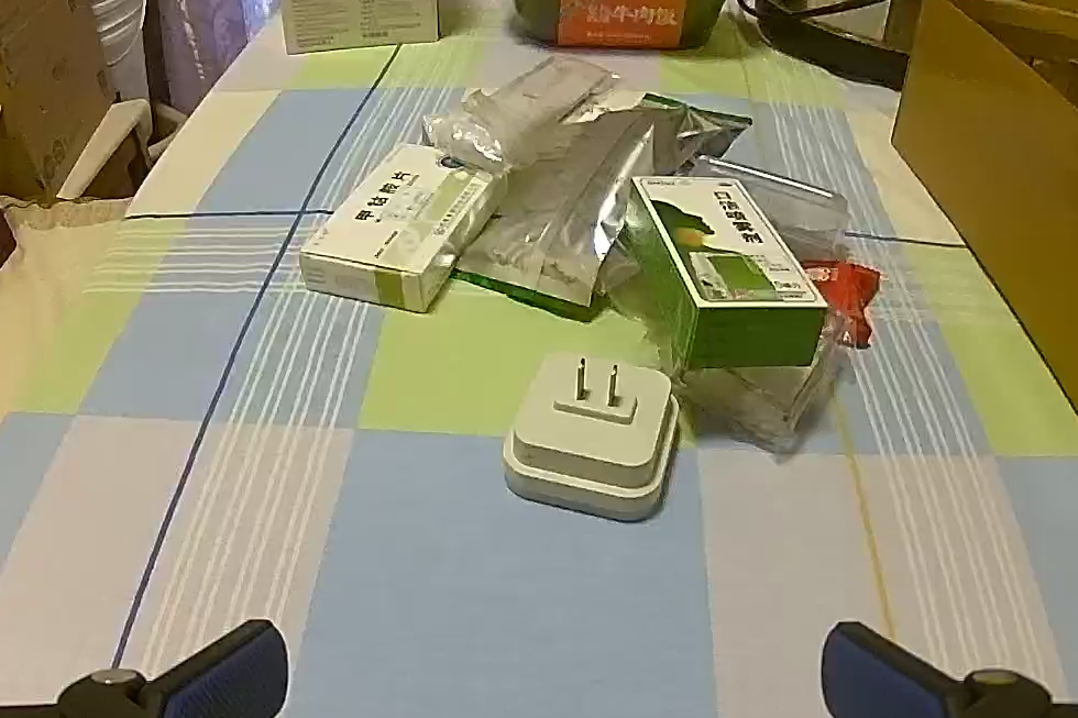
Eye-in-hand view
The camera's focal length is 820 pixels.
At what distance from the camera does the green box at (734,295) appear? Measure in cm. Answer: 30.3 centimetres.
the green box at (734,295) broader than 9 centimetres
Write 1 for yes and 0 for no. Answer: 0
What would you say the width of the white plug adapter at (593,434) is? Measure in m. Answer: 0.061 metres.
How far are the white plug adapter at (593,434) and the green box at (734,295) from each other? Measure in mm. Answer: 75 millimetres.
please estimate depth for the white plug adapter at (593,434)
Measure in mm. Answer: 310 millimetres.
